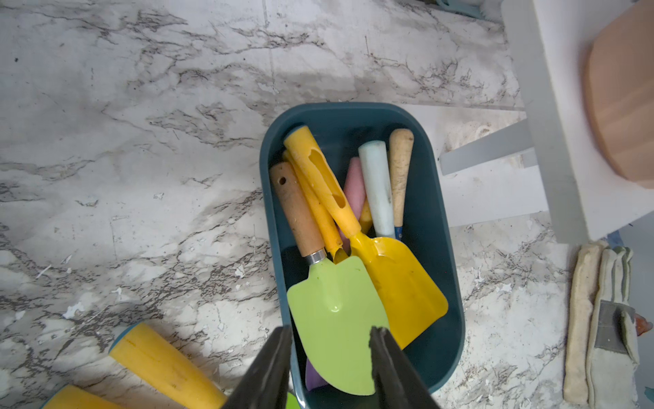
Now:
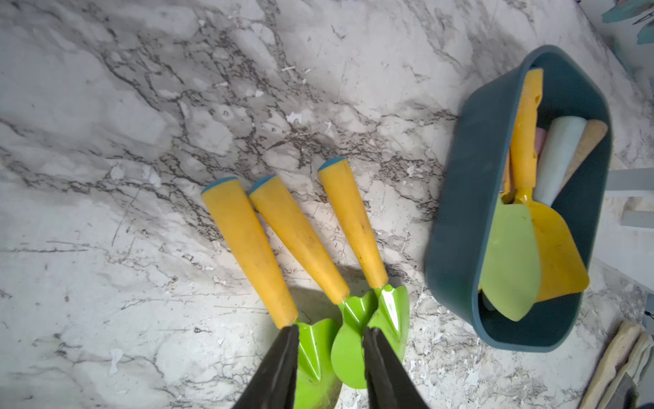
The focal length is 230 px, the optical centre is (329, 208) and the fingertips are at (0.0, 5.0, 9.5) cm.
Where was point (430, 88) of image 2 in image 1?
[226, 182]
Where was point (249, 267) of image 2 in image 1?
out of view
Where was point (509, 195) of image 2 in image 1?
[344, 247]
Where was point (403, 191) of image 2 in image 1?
[241, 295]
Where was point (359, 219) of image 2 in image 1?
[166, 382]
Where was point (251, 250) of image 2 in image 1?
out of view
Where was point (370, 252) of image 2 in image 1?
[197, 399]
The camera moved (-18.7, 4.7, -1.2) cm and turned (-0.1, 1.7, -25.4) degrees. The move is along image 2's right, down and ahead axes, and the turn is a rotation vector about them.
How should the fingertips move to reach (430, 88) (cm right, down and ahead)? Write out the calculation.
In image 1: (226, 182)
Lens distortion: small
Corrected for the turn = (226, 182) rotated by (0.1, -1.7, 25.4) degrees = (239, 138)
Shift in x = 239 - 430 = -191 px
Pixels from centre = 239 - 329 = -90 px
Depth = (focal length · move right - pixels from centre · move ahead) / shift = (230 · (-18.7) - (-90) · (-1.2)) / (-191) = (-4301 - 108) / (-191) = -4409 / (-191) = 23.1 cm
Right of the camera ≈ 10.2 cm
Down from the camera ≈ -11.4 cm
From the fingertips = (right, down, depth) - fingertips = (10.2, -11.4, 23.1) - (0.0, 5.0, 9.5) = (10.2, -16.4, 13.6) cm
Would closing now pinch that exact spot? no
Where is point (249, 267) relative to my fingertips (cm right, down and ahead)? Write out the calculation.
In image 1: out of view, so can't triangulate
Estimated depth ≈ 14.9 cm
Right of the camera ≈ -5.2 cm
Down from the camera ≈ 3.6 cm
From the fingertips = (right, down, depth) - fingertips = (-5.2, 3.6, 14.9) - (0.0, 5.0, 9.5) = (-5.2, -1.4, 5.4) cm
Would closing now pinch that exact spot? no
